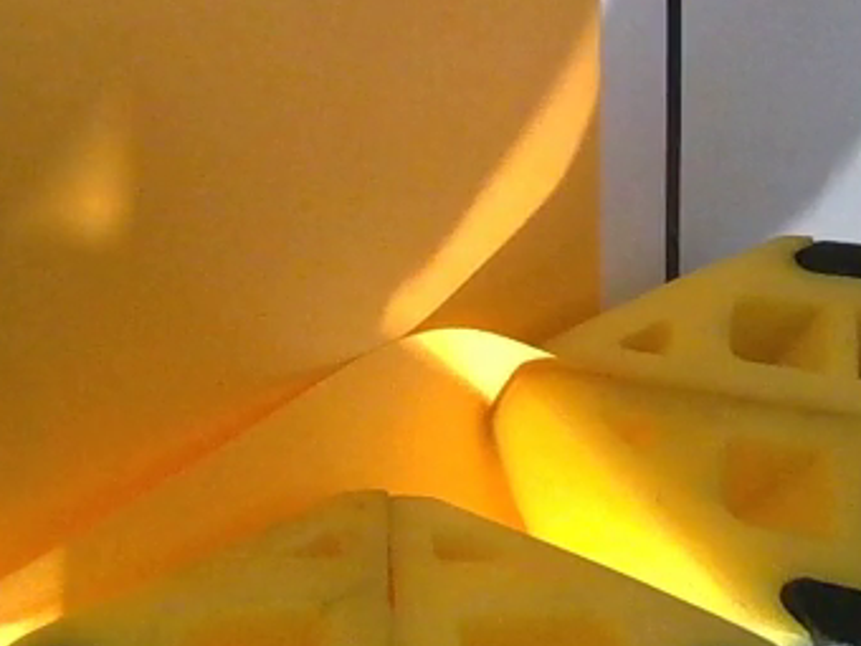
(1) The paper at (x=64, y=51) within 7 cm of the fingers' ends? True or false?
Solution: true
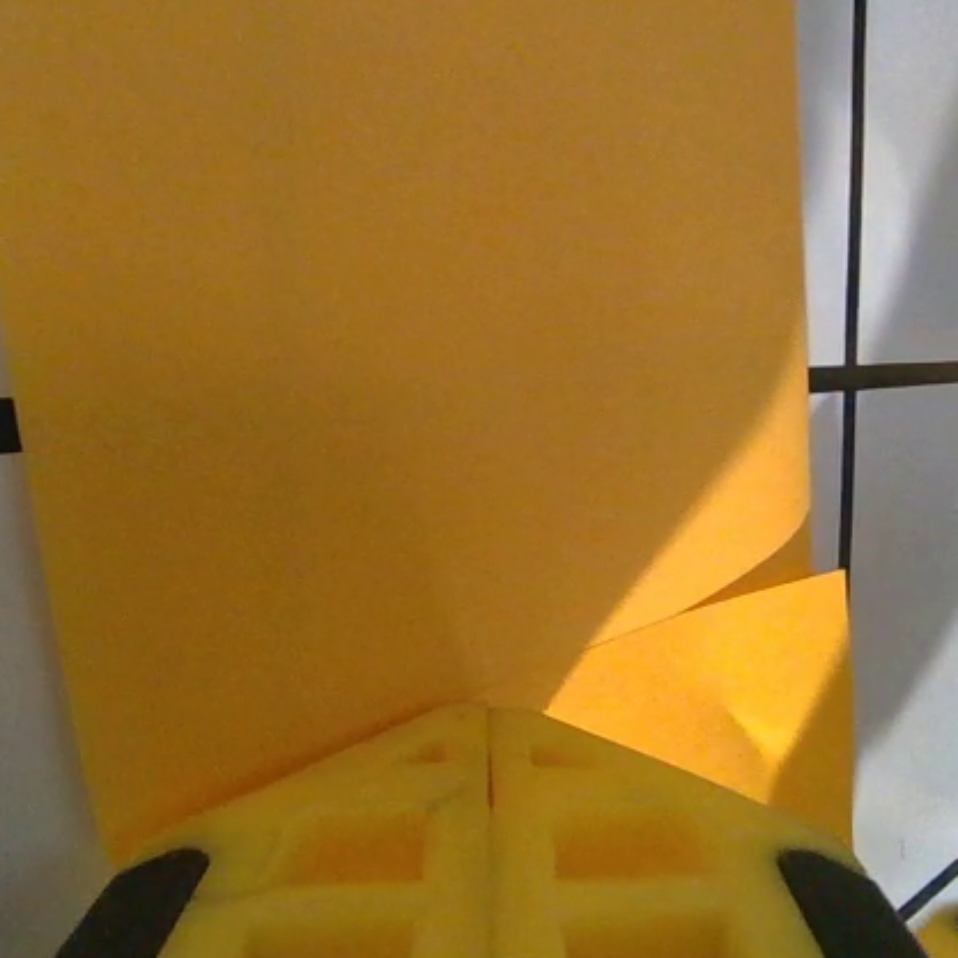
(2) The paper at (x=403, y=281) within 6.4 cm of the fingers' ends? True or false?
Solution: true
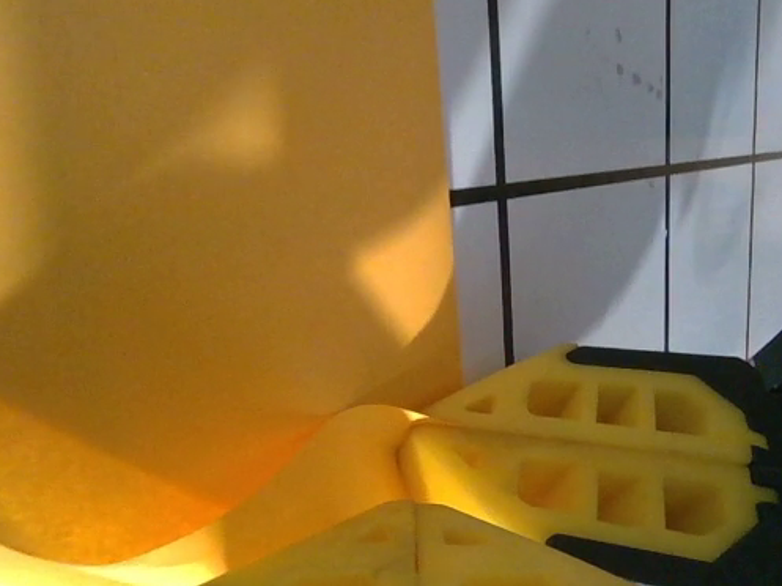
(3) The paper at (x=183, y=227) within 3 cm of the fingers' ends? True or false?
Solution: false
